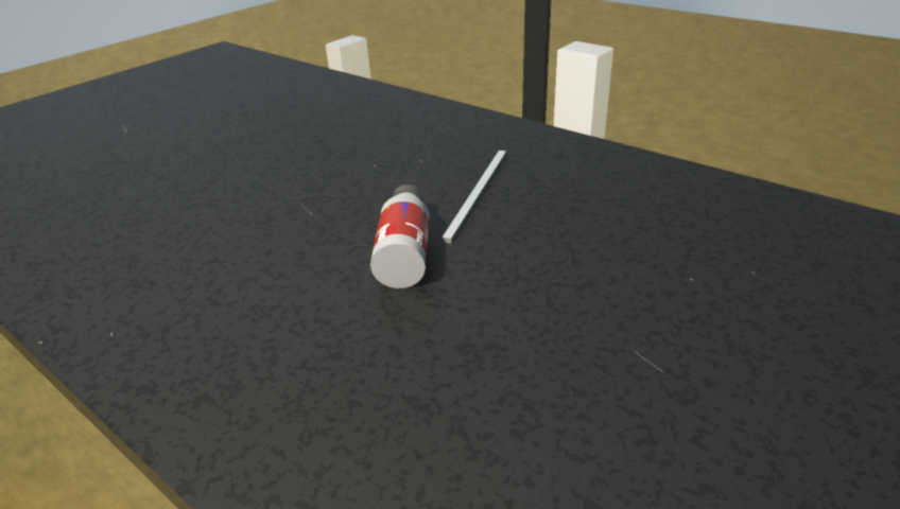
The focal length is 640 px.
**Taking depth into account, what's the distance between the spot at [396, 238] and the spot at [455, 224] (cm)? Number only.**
11

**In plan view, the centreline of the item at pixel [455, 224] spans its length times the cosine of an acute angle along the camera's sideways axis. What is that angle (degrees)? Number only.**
71

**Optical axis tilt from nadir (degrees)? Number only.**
56

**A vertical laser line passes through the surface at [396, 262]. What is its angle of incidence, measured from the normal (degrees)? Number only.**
90

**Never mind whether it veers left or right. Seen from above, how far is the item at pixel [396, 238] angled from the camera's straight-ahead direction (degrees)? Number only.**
3

